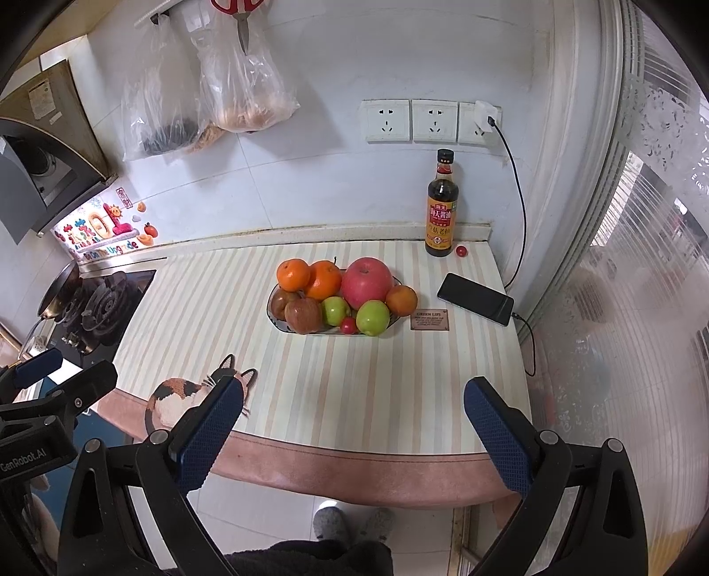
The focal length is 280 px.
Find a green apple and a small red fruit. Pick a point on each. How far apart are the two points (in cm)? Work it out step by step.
Green apple: pixel (372, 317), depth ≈ 44.1 cm
Small red fruit: pixel (348, 327), depth ≈ 47.0 cm
Gap in the image plane ≈ 4.4 cm
Depth gap = 47.0 − 44.1 = 2.9 cm
Straight-line distance = √(gap in the image plane² + depth gap²) = √(4.4² + 2.9²) = 5.3 cm
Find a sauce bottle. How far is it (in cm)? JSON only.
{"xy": [442, 191], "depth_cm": 47.9}
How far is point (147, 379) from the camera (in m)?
0.496
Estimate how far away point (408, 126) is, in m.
0.429
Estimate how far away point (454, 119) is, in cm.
40.2
